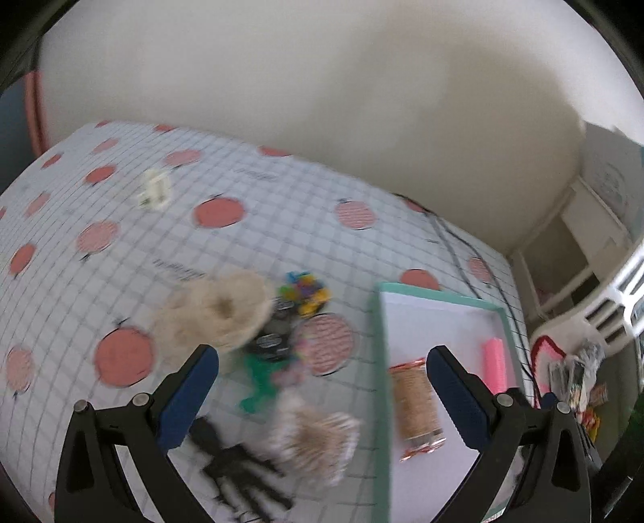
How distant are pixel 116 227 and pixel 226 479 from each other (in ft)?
1.049

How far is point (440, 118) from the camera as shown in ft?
1.218

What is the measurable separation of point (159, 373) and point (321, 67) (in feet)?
1.787

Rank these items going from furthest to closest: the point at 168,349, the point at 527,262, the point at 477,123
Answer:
the point at 527,262 → the point at 477,123 → the point at 168,349

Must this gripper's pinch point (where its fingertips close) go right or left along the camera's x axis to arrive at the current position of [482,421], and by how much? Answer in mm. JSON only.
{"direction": "right", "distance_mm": 52}

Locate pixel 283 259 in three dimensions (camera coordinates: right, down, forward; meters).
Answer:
(-0.042, -0.020, 0.287)

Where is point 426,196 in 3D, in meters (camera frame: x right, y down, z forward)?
(0.242, -0.185, 0.507)

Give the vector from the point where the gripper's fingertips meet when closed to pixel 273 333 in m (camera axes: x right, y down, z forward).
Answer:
(-0.036, 0.009, 0.057)

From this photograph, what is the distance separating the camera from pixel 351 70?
347 millimetres

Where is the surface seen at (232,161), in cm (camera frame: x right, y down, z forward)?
(-15.3, -20.2, 38.2)

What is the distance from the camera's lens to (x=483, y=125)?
0.344 metres

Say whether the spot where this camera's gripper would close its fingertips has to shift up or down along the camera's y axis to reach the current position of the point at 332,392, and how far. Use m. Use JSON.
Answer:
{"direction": "down", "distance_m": 0.072}

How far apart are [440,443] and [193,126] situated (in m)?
0.768

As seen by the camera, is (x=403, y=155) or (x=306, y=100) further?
(x=403, y=155)

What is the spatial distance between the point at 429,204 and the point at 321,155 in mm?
270

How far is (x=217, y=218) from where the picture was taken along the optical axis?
0.977ft

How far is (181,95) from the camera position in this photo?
1.389ft

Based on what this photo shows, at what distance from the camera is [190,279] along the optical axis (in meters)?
0.240

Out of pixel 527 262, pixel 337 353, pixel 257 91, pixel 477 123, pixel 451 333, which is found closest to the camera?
pixel 337 353

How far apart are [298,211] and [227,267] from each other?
5.41 inches

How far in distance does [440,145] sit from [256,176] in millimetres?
368

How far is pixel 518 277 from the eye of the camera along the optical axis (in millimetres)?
473

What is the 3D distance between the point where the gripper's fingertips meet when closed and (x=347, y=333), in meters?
0.128

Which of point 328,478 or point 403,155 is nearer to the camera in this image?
point 328,478

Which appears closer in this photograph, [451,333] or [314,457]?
[314,457]

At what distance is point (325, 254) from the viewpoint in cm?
30.8

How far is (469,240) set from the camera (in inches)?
17.12
